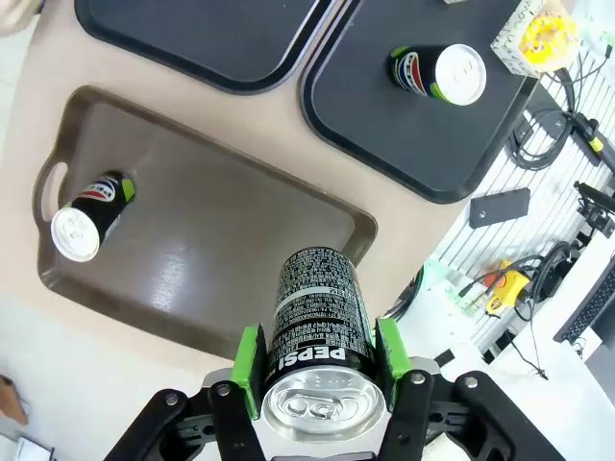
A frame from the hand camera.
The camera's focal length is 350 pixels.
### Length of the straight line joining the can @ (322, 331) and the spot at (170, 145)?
Around 0.301 metres.

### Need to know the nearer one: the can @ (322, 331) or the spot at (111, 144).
The can @ (322, 331).

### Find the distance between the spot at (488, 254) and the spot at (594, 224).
Around 0.341 metres.

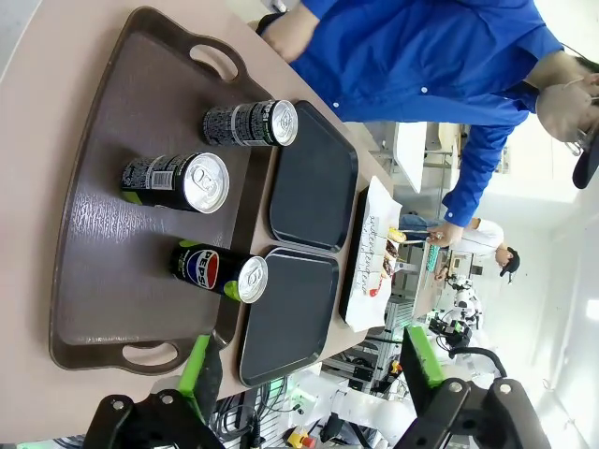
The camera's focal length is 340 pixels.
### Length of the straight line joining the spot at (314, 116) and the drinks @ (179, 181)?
Around 0.437 metres.

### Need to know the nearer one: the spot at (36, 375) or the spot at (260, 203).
The spot at (36, 375).

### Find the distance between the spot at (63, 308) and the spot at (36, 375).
Around 0.081 metres.

